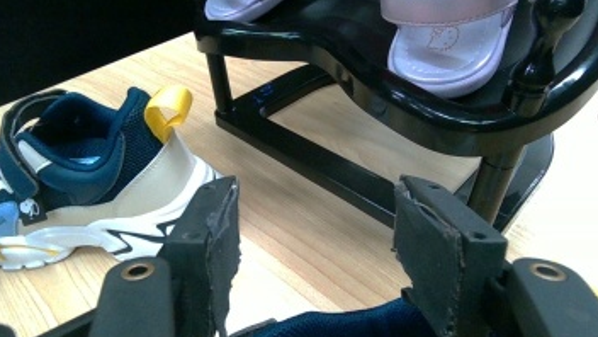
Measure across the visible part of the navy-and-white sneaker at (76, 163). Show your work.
Actual span ≈ 9.9 cm
Opposite edges: (70, 92), (84, 245)
Apparent span = sqrt((84 - 70)^2 + (245 - 92)^2) = 154 px
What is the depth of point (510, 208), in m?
0.245
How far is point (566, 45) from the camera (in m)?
0.167
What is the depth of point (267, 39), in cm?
25.0
